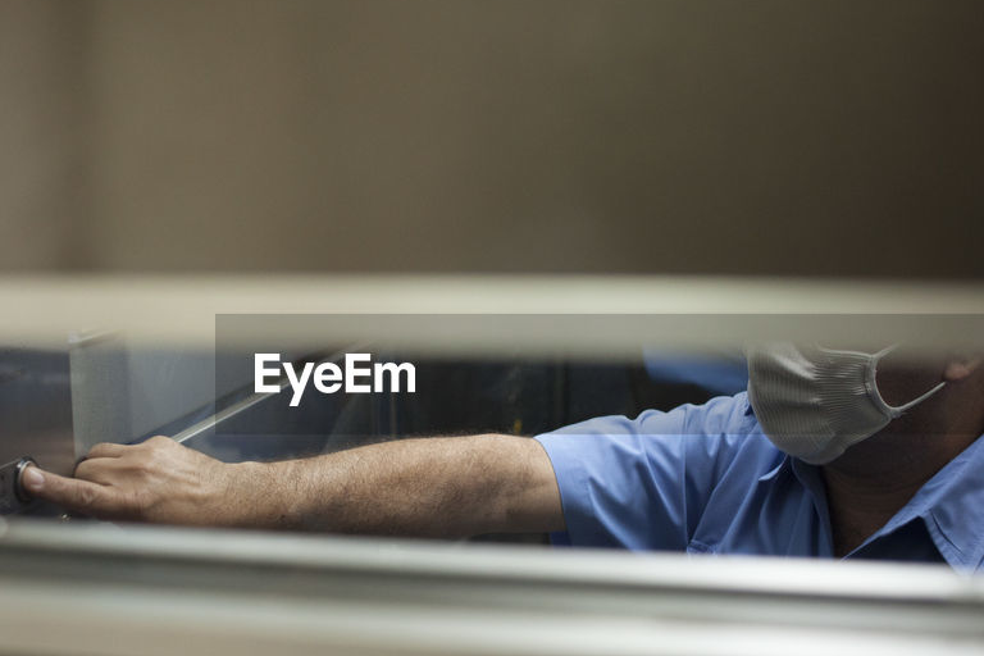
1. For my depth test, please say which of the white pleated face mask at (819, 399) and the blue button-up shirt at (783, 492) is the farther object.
the blue button-up shirt
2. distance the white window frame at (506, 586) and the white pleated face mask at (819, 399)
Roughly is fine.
roughly 444 millimeters
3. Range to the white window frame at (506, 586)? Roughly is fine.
roughly 353 millimeters
